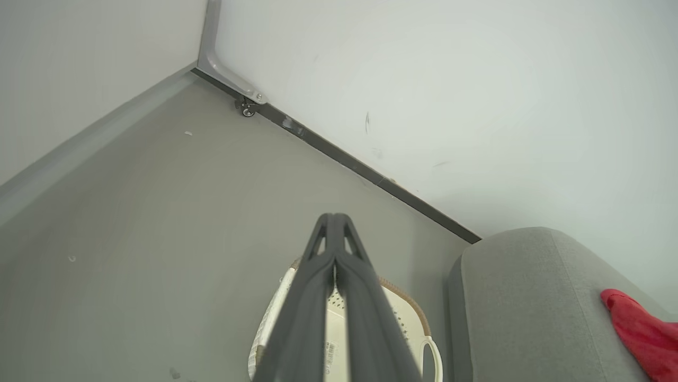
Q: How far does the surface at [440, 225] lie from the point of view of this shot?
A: About 38.4 in
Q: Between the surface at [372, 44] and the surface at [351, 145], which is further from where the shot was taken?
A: The surface at [351, 145]
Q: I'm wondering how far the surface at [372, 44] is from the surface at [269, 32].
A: About 10.9 in
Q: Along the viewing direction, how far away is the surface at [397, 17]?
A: About 23.4 in
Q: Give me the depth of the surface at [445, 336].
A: About 26.8 in
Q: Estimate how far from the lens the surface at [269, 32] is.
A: About 26.9 in
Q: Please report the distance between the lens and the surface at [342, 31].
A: About 25.3 in
